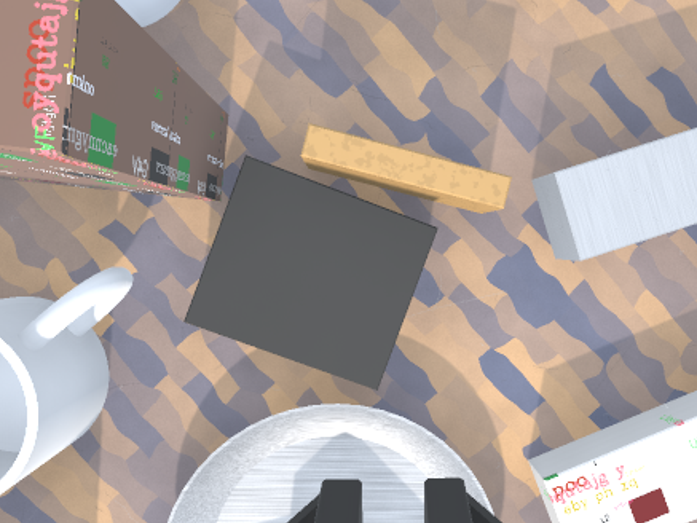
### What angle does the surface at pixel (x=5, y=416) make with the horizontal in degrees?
0

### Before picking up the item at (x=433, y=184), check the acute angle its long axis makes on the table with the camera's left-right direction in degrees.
14

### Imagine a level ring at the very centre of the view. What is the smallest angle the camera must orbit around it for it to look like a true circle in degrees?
2

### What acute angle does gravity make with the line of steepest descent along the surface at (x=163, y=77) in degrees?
0

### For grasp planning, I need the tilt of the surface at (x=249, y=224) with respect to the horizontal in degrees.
0

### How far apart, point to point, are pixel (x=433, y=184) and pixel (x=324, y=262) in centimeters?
6

